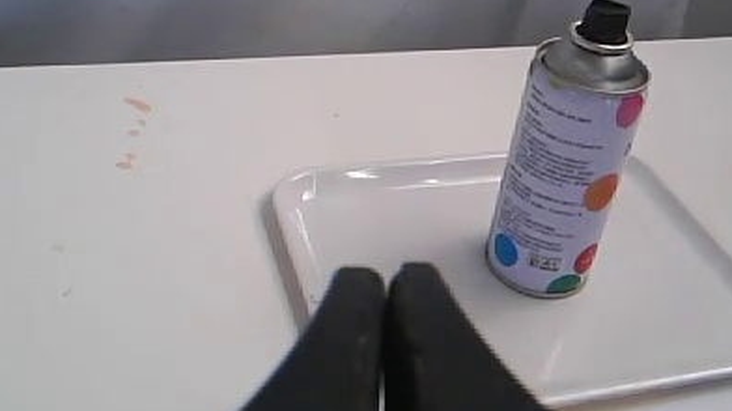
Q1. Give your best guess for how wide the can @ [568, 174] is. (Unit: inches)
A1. 2.4

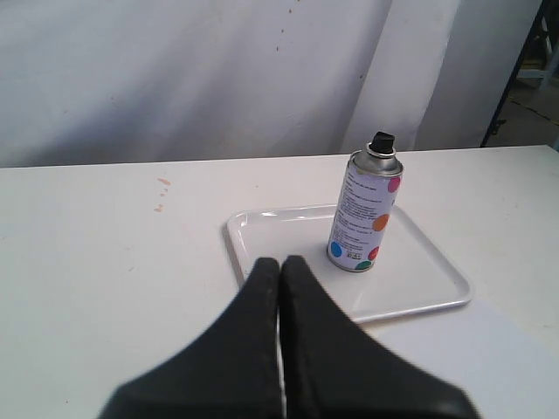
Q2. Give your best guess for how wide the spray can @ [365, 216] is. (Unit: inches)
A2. 2.4

